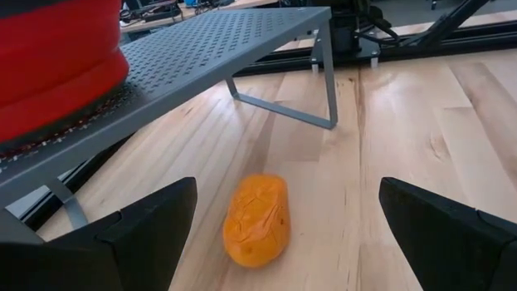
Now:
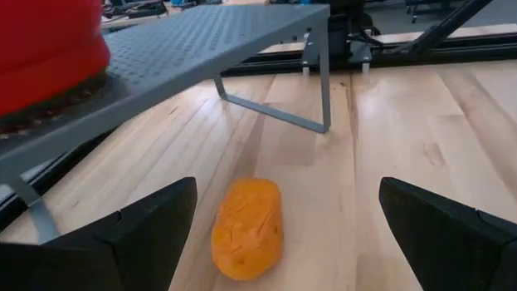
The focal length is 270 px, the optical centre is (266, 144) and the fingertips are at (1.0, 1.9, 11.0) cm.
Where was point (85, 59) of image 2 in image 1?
[105, 74]
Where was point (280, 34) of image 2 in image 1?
[281, 40]
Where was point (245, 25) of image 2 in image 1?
[249, 31]
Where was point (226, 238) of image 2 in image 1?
[235, 229]
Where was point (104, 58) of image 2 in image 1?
[122, 72]
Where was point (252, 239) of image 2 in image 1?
[258, 230]
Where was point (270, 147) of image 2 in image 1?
[280, 144]
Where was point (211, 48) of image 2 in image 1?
[217, 56]
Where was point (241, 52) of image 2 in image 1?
[243, 59]
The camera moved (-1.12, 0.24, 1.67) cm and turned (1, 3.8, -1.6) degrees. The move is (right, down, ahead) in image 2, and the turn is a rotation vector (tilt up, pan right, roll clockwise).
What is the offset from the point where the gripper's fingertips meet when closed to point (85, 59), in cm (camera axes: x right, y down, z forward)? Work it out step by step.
Same point in image 1: (105, 74)
Lens distortion: small
Without the rotation = (105, 74) rotated by (-1, -3.8, 1.6) degrees = (83, 71)
Shift in y = 71 - 59 = 12 px
Pixels from centre = 71 - 144 = -73 px
Depth = (focal length * move down - pixels from centre * move ahead) / shift = (270 * 0.24 - (-73) * 1.67) / 12 = (64.8 - (-121.91)) / 12 = 186.71 / 12 = 15.6 cm
Right of the camera ≈ -10.6 cm
Down from the camera ≈ -5.0 cm
Offset = (right, down, depth) - fingertips = (-10.6, -5.0, 15.6) - (1.0, 1.9, 11.0) = (-11.6, -6.9, 4.6) cm
Between the fingers? no
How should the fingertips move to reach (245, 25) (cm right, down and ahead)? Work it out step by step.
Same point in image 1: (249, 31)
Lens distortion: small, but the point shifts too little to triangulate reliably
Depth by eye ≈ 25.5 cm
Right of the camera ≈ -2.0 cm
Down from the camera ≈ -11.4 cm
Offset = (right, down, depth) - fingertips = (-2.0, -11.4, 25.5) - (1.0, 1.9, 11.0) = (-3.0, -13.3, 14.5) cm
Between the fingers? no
